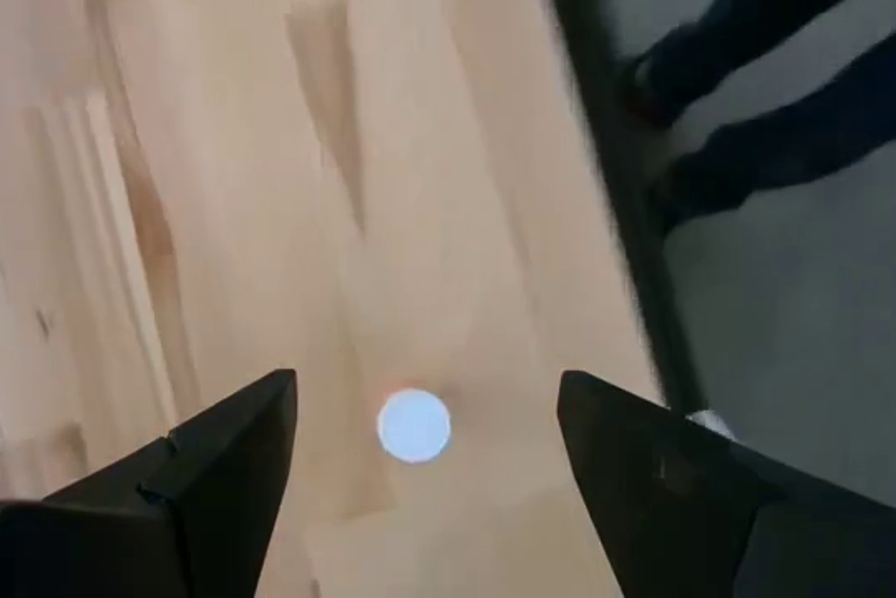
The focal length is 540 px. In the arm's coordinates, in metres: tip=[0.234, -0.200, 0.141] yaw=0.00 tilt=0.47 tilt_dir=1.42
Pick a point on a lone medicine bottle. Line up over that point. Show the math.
Lone medicine bottle: pixel (413, 426)
Going straight down, the gripper lands at: (388, 379)
Gap right in the picture ≈ 0.006 m
Gap up in the picture ≈ -0.017 m
Picture right, in the arm's axes = (cos(yaw), sin(yaw)) = (cos(0.00), sin(0.00)) = (1.000, 0.000)
Picture up, in the arm's axes = (-sin(yaw), cos(yaw)) = (0.000, 1.000)
Move = gap right × picture right + gap up × picture up = 0.006 × (1.000, 0.000) + (-0.017) × (0.000, 1.000) = (0.006, -0.017) m
Target = tip + move = (0.234, -0.200) + (0.006, -0.017) = (0.240, -0.217) m
Length of the move = √(0.006² + (-0.017)²) = 0.018 m
Lined up before the move (within 0.02 m)? 0.018 < 0.02, so yes
